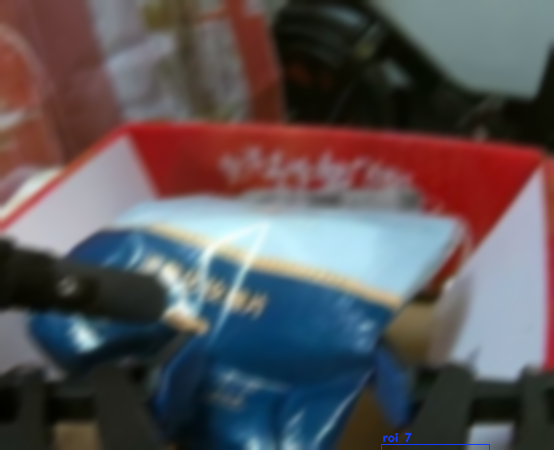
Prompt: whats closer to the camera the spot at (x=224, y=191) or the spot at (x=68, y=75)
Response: The spot at (x=224, y=191).

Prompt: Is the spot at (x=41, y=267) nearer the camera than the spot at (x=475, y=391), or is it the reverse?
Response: The spot at (x=475, y=391).

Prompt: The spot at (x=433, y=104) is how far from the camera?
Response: 36.0 inches.

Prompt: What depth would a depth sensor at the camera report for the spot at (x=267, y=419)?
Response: 5.0 inches.

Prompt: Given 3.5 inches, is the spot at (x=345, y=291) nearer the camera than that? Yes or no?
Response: No.

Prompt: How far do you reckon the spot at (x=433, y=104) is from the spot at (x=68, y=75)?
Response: 28.4 inches.

